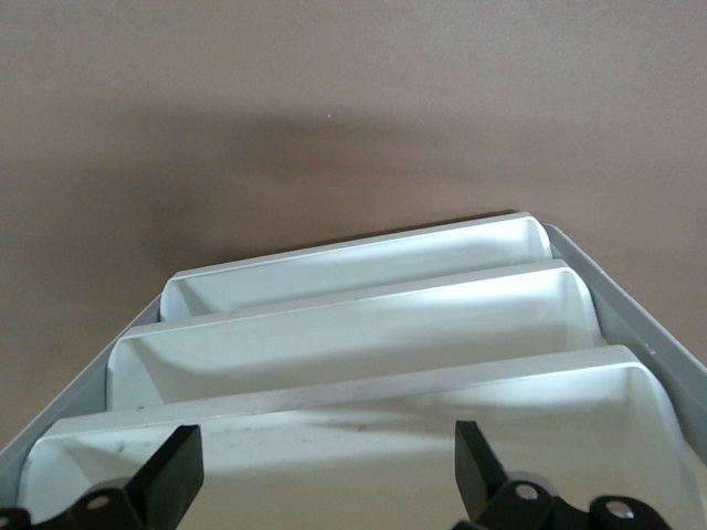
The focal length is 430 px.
The drawer at (354, 443) to the spot at pixel (82, 135), how far?
1. 26.0 centimetres 2. 39.3 centimetres 3. 59.6 centimetres
Answer: 1.
How far into the scene is the spot at pixel (447, 413), counting from the camera?
1. 8.3 centimetres 2. 4.3 centimetres 3. 16.2 centimetres 4. 2.2 centimetres
Answer: 3.
depth from camera for the drawer at (354, 443)
1. 12.1 centimetres 2. 17.1 centimetres
Answer: 2.
Tell me if the spot at pixel (685, 248) is nearer to the camera than 50 centimetres.
1. Yes 2. No
Answer: 1.
Which is at a greater distance from the camera, the spot at pixel (65, 380) or the spot at pixel (82, 135)?
1. the spot at pixel (82, 135) 2. the spot at pixel (65, 380)
Answer: 2.
Estimate depth: the spot at pixel (315, 104).
1. 50.7 centimetres 2. 26.2 centimetres
Answer: 2.
i need the depth for the spot at pixel (297, 440)
1. 4.7 centimetres 2. 17.3 centimetres 3. 9.0 centimetres
Answer: 2.
